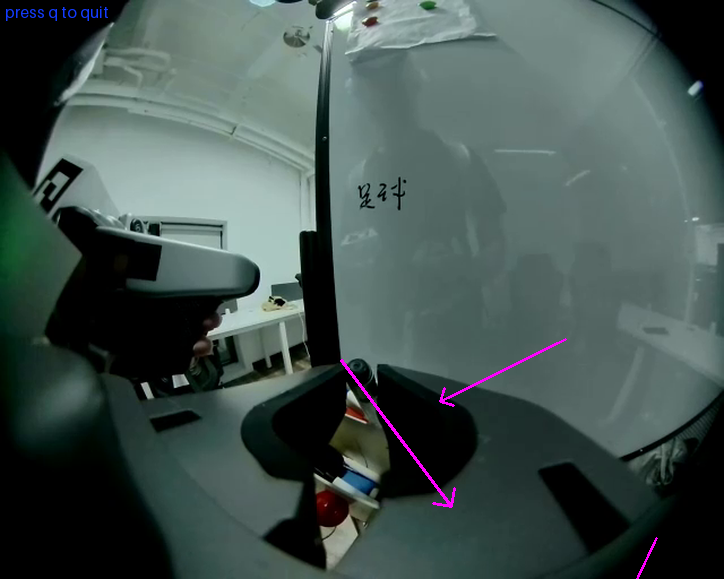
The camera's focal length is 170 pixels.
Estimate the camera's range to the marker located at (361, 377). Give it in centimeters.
about 9.5 centimeters
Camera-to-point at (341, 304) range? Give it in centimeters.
about 18.1 centimeters
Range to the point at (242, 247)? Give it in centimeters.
about 176.2 centimeters
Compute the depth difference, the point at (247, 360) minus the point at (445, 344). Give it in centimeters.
about 157.7 centimeters
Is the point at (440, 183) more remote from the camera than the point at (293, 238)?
no
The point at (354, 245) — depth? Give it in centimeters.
about 16.4 centimeters
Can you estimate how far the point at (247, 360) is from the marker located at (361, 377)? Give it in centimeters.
about 226.9 centimeters
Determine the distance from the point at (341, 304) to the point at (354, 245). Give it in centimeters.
about 6.3 centimeters
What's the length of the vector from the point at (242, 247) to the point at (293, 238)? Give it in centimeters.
about 75.0 centimeters
